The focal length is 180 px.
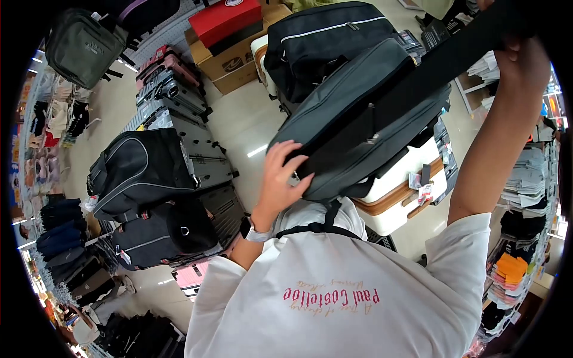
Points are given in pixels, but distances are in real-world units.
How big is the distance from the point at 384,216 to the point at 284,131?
0.562 m

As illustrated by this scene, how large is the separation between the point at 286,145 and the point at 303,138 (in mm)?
39

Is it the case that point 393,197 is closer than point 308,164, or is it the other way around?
point 308,164

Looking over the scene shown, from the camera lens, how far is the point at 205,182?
0.791 metres

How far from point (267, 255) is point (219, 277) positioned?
0.108 metres

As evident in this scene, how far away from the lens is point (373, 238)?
3.192ft

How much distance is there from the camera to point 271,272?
281mm

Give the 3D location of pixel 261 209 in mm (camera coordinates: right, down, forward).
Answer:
(-61, 70, 355)

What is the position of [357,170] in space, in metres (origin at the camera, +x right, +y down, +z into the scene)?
(0.130, -0.008, 0.351)

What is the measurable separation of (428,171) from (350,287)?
2.252 ft

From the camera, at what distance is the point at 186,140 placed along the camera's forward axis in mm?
779

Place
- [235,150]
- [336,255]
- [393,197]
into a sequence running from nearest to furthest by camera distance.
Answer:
[336,255] < [393,197] < [235,150]

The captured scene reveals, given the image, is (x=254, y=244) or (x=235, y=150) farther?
(x=235, y=150)

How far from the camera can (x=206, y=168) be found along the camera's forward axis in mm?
840

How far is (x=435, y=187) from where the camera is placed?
2.183ft

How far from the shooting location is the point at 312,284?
0.245m

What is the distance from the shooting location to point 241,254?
0.361m

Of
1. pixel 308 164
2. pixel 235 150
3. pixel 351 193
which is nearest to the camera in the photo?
pixel 308 164

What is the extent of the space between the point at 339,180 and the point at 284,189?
0.375ft

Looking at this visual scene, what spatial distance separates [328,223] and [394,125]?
0.826 feet

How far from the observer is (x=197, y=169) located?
74.8 centimetres

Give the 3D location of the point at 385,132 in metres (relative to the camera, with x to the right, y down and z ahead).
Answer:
(0.175, -0.079, 0.306)

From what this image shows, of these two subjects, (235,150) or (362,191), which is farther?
(235,150)
